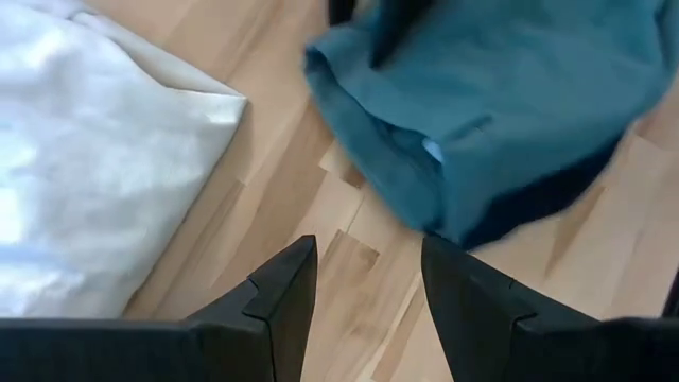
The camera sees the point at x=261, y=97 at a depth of three hundred nine millimetres.
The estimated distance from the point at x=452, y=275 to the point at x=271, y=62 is two hundred eighty-four millimetres.
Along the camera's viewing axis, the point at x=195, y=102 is two hundred seventy-one millimetres out.
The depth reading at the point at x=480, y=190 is two hundred eighty-nine millimetres.
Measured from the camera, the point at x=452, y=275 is eighty-six millimetres away.
